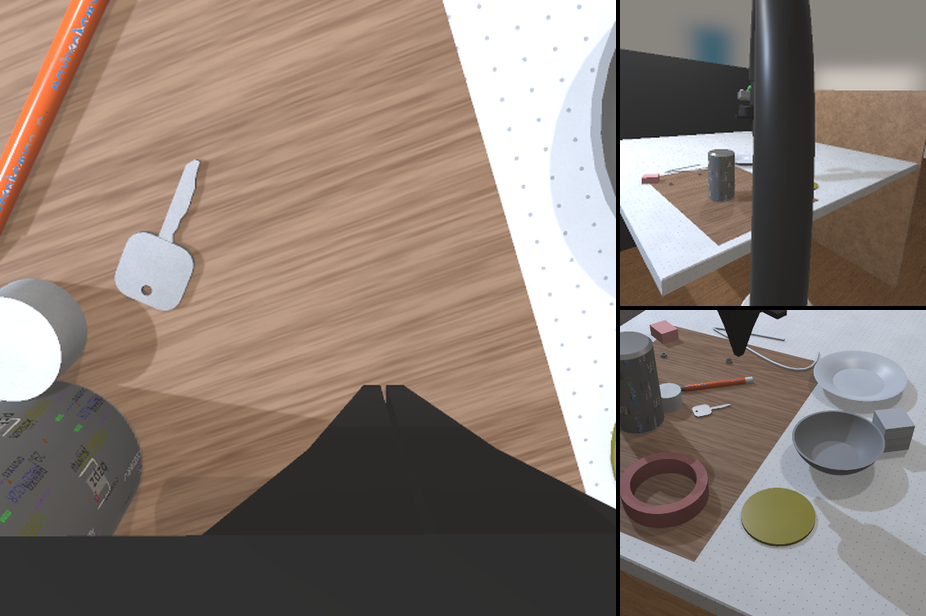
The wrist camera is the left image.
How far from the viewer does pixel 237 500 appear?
0.935 ft

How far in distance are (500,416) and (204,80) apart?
0.163m

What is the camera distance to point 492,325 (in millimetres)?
257

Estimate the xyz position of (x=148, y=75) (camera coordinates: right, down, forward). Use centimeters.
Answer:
(-5.4, -7.8, 23.9)

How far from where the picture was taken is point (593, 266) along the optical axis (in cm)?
24.9

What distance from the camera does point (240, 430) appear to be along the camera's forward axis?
0.276 meters

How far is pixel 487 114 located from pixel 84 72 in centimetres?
13.7

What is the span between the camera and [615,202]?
0.682ft

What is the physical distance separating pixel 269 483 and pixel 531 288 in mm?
192

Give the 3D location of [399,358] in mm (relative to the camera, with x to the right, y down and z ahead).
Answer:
(34, 19, 263)

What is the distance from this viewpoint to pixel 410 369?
0.264 m

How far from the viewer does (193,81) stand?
0.239 metres

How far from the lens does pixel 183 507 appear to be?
0.287 m

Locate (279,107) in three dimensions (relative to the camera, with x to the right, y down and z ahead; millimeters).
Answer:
(-10, -68, 240)

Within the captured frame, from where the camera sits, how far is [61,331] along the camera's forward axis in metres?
0.245
